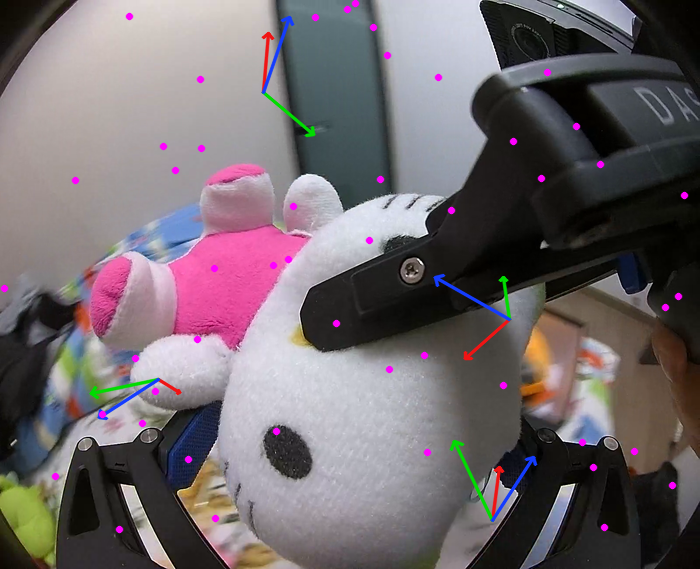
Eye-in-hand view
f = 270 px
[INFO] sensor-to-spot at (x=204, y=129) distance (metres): 0.90
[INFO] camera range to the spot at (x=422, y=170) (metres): 1.78
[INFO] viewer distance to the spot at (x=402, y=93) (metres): 1.48
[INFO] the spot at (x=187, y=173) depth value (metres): 0.93
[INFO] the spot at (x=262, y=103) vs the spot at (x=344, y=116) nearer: spot at (x=262, y=103)
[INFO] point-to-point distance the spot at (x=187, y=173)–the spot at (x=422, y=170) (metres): 1.56
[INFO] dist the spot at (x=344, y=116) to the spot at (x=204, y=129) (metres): 0.86
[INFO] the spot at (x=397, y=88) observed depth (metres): 1.47
